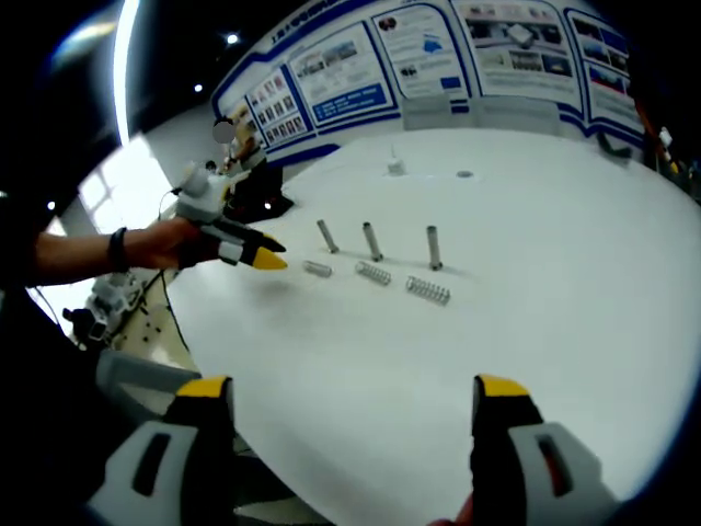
> Which is the closer of the two, the pins at [371, 241] or the spot at [333, 111]?
The pins at [371, 241].
> Guess how far the spot at [423, 208] is from the lens. Use m.
About 0.383 meters.
> Could you work out the distance between the pins at [371, 241] and the spot at [405, 215]? Use m.
About 0.122 meters.
